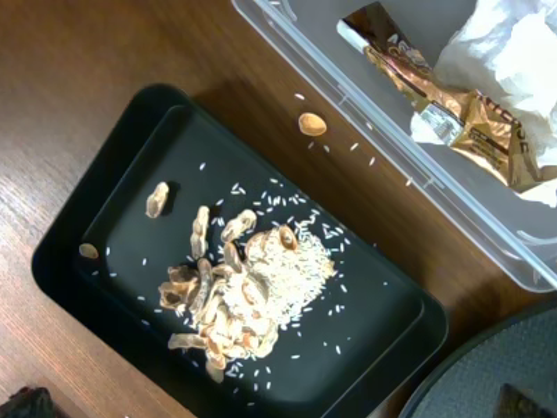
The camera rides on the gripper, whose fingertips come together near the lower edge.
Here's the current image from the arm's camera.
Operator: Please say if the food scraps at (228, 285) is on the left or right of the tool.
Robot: Left
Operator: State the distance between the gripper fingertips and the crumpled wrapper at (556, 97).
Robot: Approx. 28.0 cm
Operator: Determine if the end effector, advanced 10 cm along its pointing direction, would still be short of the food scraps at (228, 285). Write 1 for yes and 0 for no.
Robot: 1
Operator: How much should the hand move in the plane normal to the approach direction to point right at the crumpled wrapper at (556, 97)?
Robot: Right 17.1 cm, up 3.6 cm
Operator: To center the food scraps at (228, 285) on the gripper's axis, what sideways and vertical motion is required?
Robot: Left 4.0 cm, down 10.9 cm
